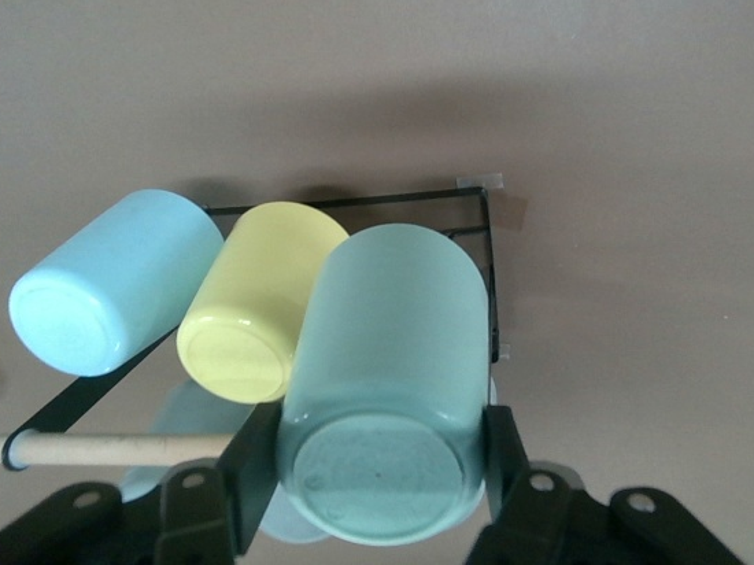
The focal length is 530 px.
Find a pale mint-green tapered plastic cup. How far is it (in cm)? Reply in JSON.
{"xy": [384, 395], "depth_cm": 12.8}
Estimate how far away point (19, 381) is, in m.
0.468
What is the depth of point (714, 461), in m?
0.415
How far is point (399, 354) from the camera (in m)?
0.140
